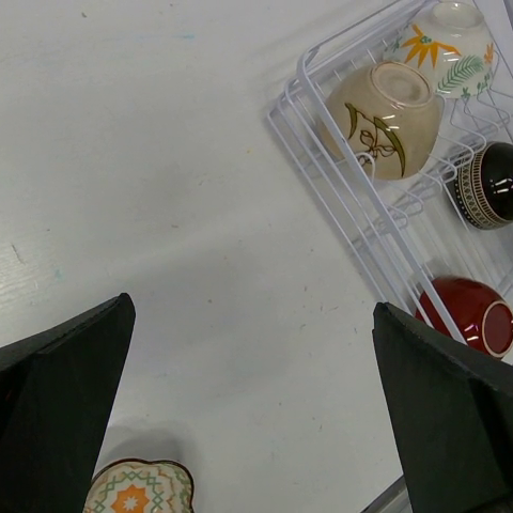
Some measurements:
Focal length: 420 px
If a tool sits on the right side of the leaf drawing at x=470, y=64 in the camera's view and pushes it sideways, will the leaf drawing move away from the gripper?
no
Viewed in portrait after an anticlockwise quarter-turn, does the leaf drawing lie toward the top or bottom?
top
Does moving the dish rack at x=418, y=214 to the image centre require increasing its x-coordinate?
no
